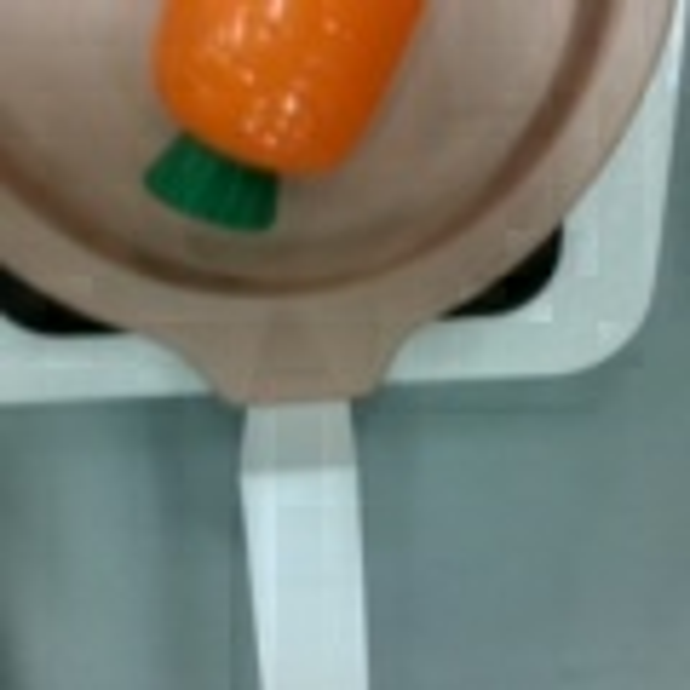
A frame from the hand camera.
When you look at this picture and think about how far things are from the camera, which would you say is nearer, point (359, 106) or point (359, 232)?
=> point (359, 106)
What is the depth value of point (278, 393)? Use inches.
=> 6.3in
Point (209, 100) and point (537, 382): which is further from the camera?
=> point (537, 382)
